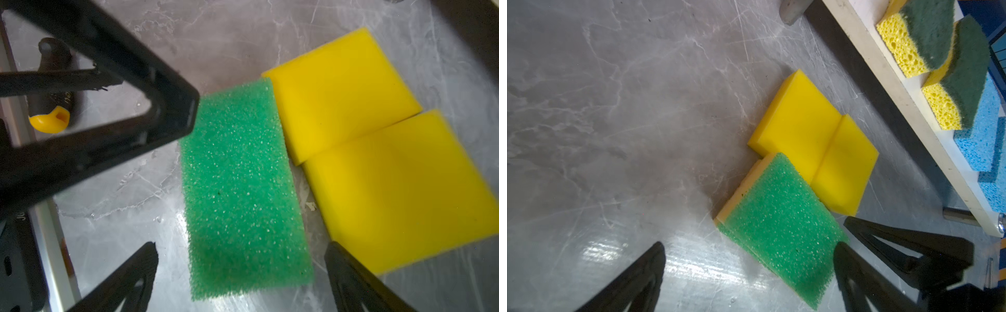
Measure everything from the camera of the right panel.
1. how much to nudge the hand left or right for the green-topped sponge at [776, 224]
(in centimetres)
Right: 2.2 cm.
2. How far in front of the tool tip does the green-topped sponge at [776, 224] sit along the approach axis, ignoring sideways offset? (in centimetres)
3.8 cm.
